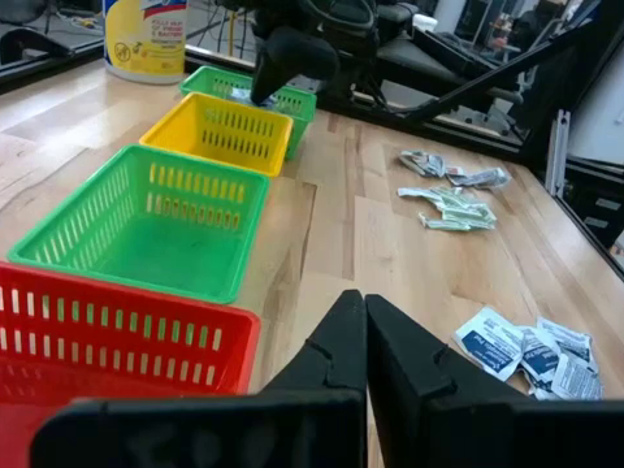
- Moving forward 0.2 metres along where it's aimed, does the hand stay short of the red bin located at (68, 341)?
(A) No
(B) Yes
- A
- Looking at the image, is the red bin located at (68, 341) situated on the gripper's left or right?
(A) left
(B) right
- A
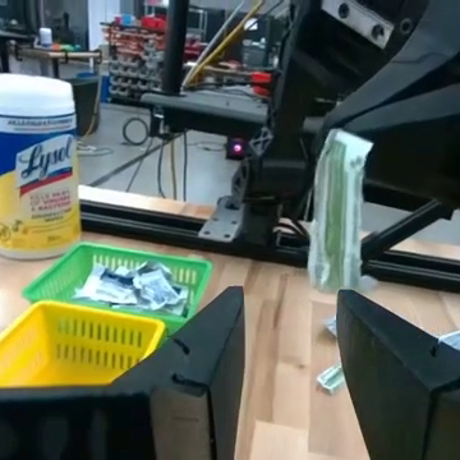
- Looking at the image, is the pale green sachet situated on the gripper's left or right?
(A) right
(B) left
- A
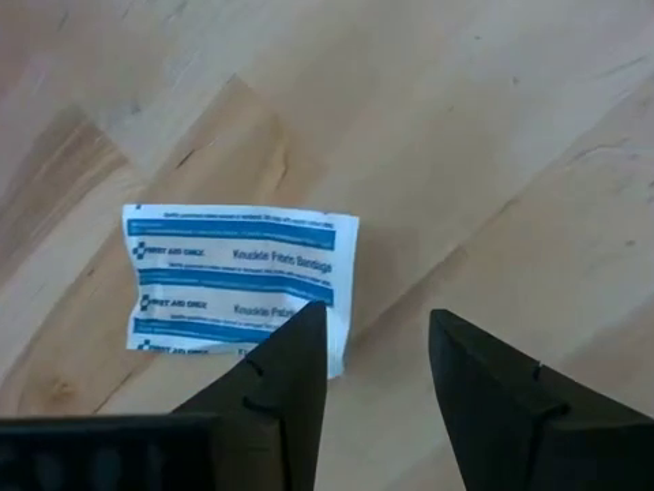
- Looking at the image, is the white-and-blue bandage sachet located at (240, 284) situated on the gripper's left or right?
(A) right
(B) left
- B
